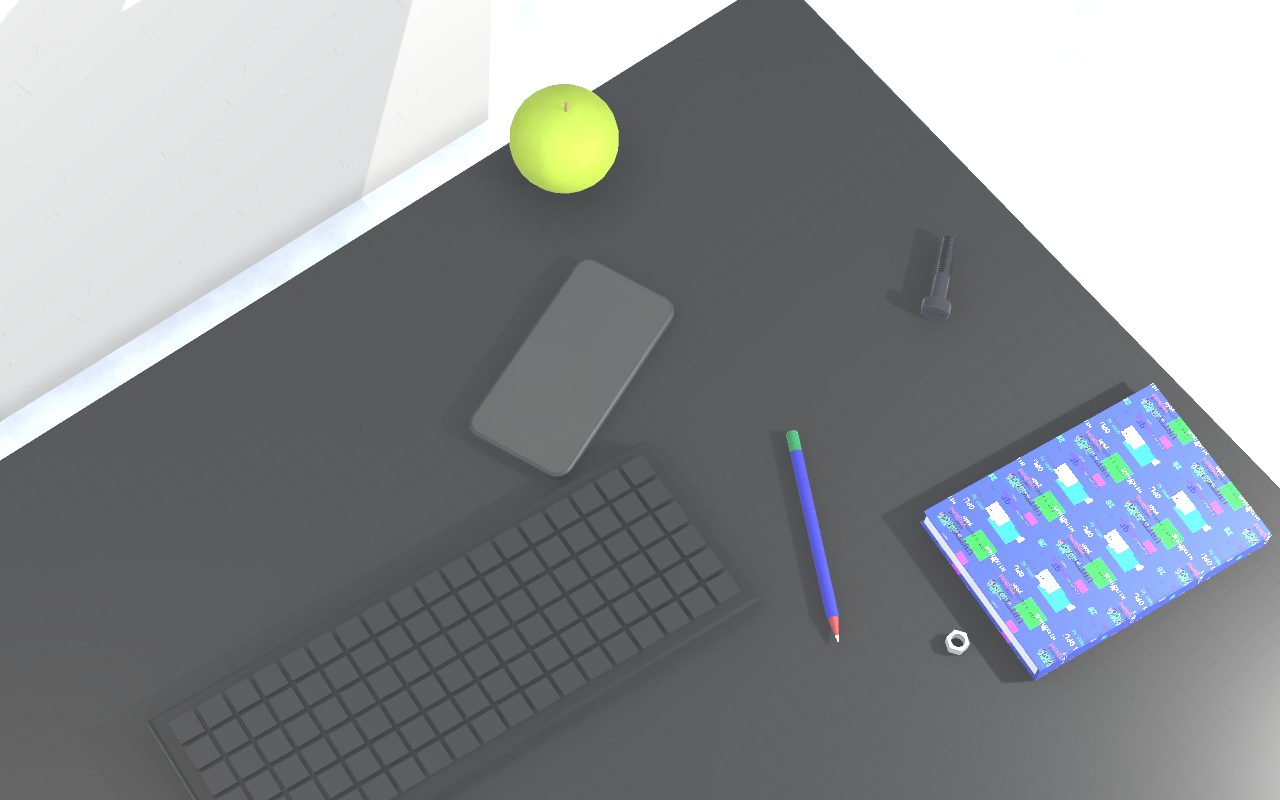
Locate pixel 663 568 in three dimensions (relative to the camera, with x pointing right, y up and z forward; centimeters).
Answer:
(1.5, -10.4, 170.1)

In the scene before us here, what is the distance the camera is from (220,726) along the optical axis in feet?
5.370

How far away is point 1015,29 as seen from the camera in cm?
267.7

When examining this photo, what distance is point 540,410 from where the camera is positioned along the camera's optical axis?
1.757m

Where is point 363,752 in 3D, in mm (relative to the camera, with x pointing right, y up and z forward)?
(-164, -209, 1632)

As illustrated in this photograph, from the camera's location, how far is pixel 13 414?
2.411 metres

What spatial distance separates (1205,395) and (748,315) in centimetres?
82.1

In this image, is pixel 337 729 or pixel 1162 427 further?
pixel 1162 427

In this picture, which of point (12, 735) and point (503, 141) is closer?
point (12, 735)

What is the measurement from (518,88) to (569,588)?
100.7 centimetres

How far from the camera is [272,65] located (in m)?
2.262

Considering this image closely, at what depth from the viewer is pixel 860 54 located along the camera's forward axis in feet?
8.698

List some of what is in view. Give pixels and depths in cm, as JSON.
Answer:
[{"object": "nut", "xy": [959, 636], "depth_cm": 170.7}, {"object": "bolt", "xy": [938, 299], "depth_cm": 180.2}]

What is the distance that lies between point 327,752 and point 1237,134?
4.405 feet

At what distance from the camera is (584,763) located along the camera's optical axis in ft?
5.432

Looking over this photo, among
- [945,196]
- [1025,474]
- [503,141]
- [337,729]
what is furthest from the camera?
[503,141]

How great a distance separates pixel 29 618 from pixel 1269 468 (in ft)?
4.034

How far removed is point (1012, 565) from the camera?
5.637 ft
